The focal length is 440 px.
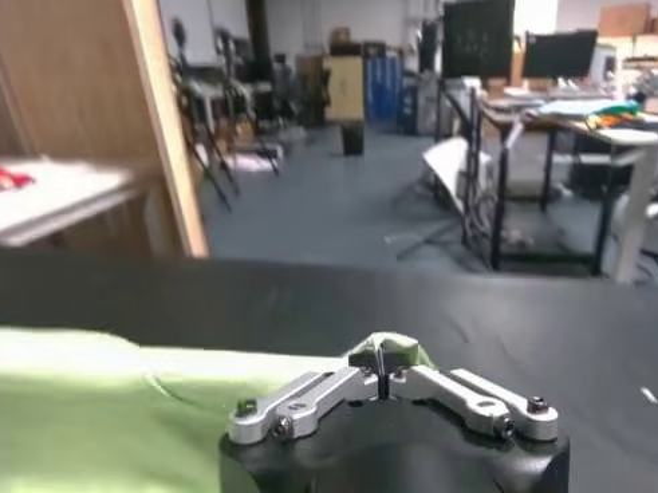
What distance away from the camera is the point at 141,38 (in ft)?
3.041

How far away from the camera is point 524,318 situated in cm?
39.2

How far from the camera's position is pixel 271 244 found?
2798 mm

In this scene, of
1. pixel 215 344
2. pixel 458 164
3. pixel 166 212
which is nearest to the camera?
pixel 215 344

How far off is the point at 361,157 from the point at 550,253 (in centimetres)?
308.9

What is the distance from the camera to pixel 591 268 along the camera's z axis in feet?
6.885

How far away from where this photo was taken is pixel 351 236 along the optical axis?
285.8cm

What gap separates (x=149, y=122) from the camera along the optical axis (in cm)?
144.1

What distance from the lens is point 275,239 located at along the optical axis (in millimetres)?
2892

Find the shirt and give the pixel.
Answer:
(46, 401)

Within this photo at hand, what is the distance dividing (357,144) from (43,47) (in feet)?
13.490

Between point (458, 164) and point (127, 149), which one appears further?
point (458, 164)

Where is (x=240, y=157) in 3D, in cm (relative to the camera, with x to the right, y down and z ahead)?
(-98.1, -99.4, 502.7)

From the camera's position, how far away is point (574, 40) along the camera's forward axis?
318.1 cm

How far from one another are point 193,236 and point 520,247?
6.240 feet

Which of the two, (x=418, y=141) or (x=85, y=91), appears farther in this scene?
(x=418, y=141)

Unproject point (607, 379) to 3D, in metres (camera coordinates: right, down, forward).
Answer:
(0.207, 0.099, 0.311)

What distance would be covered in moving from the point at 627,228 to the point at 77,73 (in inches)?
69.76
